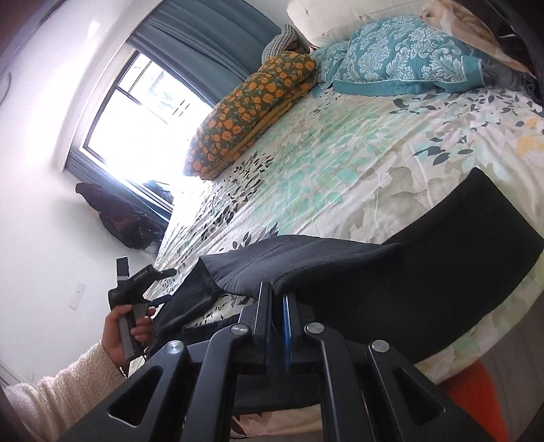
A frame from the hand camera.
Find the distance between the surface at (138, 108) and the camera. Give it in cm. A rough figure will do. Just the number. 205
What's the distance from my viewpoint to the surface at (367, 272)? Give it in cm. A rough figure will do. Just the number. 21
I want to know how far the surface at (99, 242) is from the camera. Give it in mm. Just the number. 1995
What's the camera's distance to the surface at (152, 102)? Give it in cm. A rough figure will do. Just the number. 205
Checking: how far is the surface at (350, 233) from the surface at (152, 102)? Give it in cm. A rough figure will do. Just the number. 306
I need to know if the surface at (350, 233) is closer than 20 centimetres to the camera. no
